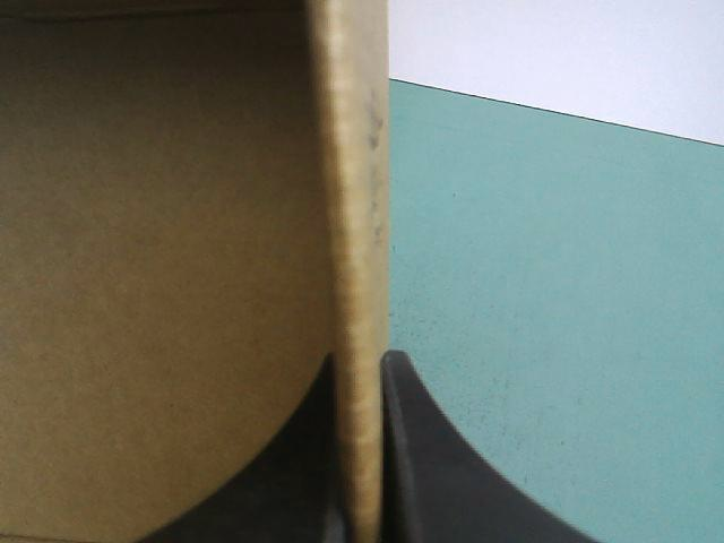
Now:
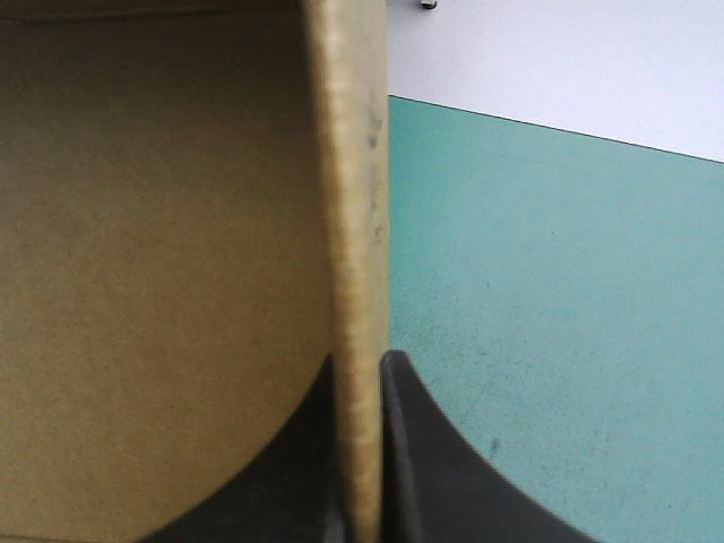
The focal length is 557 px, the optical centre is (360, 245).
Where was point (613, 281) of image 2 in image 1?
[511, 238]
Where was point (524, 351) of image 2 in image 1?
[430, 310]
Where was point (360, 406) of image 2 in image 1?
moved
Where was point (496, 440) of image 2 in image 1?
hidden
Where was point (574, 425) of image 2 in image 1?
[476, 377]
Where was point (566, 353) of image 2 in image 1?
[468, 310]
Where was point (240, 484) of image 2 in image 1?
on the gripper
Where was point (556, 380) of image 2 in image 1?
[459, 336]
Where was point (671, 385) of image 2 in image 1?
[563, 333]
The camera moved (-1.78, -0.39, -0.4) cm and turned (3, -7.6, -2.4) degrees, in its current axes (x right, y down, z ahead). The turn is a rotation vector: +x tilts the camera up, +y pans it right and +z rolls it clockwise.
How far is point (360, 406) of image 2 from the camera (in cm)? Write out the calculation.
Match in image 1: it moved, so can't triangulate
Estimated depth ≈ 8.4 cm
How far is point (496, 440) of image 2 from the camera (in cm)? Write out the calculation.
Match in image 1: hidden, so can't triangulate
Estimated depth ≈ 46.2 cm
